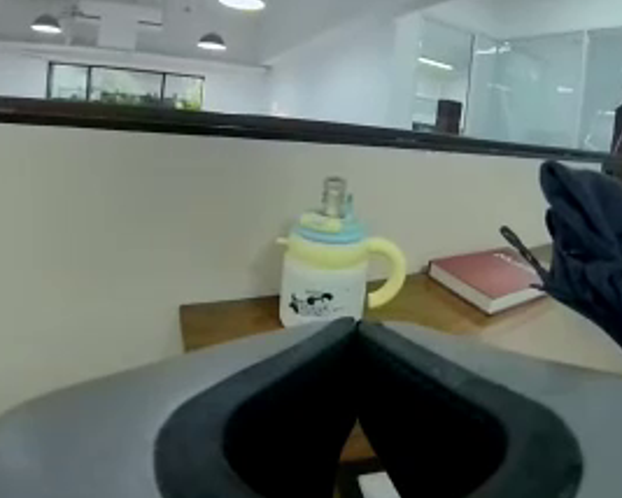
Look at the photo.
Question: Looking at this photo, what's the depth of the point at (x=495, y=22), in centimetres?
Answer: 341.2 cm

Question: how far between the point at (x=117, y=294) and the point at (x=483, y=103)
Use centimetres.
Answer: 468.2 cm

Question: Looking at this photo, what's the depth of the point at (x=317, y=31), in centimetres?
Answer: 377.6 cm

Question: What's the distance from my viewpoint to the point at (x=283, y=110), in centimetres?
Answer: 512.8 cm

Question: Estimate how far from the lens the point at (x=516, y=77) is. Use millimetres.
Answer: 3542 mm

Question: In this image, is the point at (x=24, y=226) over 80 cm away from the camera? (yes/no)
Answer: No

